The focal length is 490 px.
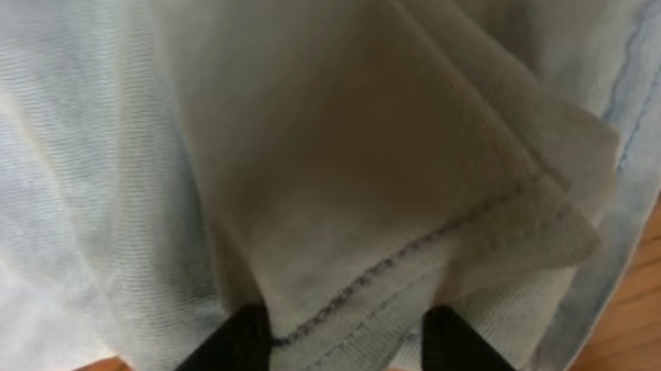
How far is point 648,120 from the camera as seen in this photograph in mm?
101

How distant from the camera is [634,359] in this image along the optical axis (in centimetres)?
14.7

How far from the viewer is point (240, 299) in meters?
0.101

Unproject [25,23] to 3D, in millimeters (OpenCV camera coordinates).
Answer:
(-57, -30, 91)

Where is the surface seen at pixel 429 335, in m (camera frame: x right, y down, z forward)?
(0.018, 0.027, 0.090)

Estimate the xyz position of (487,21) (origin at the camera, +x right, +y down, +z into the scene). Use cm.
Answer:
(2.9, -3.0, 8.8)

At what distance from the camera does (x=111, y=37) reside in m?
0.092

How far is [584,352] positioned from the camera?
14.7 centimetres

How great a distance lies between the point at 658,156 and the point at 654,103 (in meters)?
0.014

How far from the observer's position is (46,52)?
3.68 inches

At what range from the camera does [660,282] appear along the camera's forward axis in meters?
0.129

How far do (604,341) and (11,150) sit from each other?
16.3 centimetres

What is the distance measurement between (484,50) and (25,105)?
0.089 metres

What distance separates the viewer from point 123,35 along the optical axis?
91 mm

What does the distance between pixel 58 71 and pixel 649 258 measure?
0.145 metres

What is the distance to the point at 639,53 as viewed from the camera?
0.093 metres
